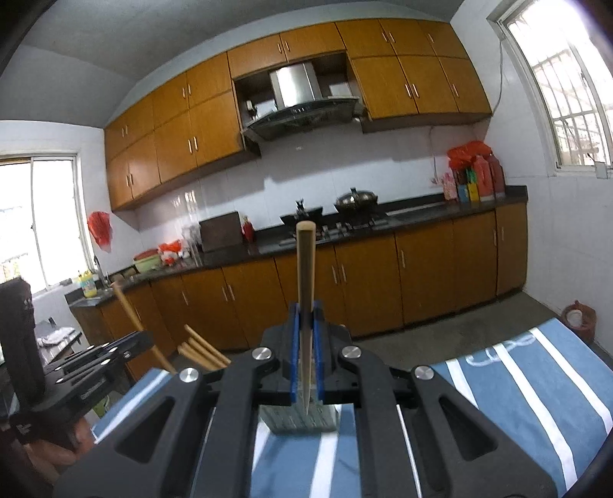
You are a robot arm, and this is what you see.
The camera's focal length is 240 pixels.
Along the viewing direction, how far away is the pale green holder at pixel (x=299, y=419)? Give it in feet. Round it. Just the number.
1
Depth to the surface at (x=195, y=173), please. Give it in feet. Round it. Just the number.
6
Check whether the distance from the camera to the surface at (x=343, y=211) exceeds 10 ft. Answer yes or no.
no
